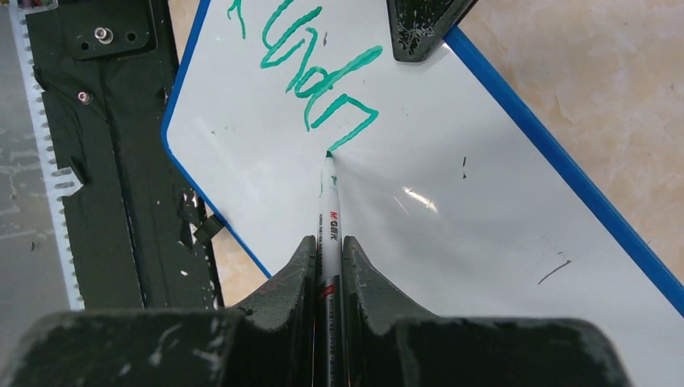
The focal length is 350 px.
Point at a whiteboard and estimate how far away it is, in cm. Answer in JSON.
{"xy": [473, 205], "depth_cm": 15.5}
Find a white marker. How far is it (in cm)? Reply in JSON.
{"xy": [328, 352], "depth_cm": 9.2}
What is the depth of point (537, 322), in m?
0.034
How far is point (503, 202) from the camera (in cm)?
14.6
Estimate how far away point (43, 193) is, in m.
0.295
